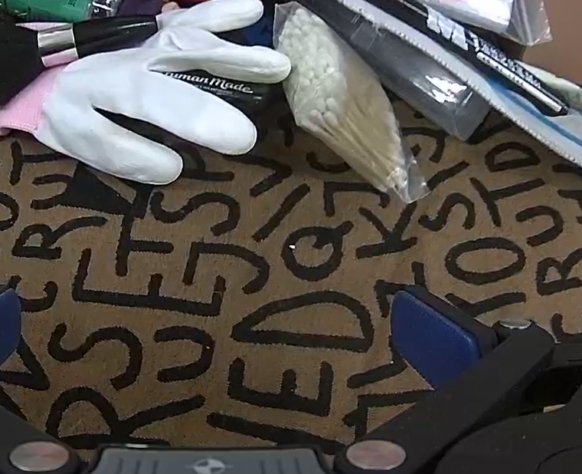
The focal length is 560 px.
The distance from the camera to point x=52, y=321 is 9.1 inches.
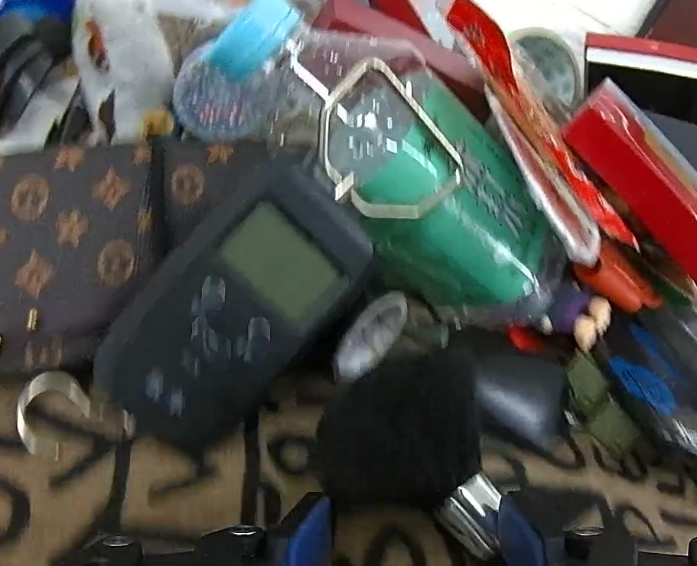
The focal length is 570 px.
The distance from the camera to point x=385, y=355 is 8.4 inches.
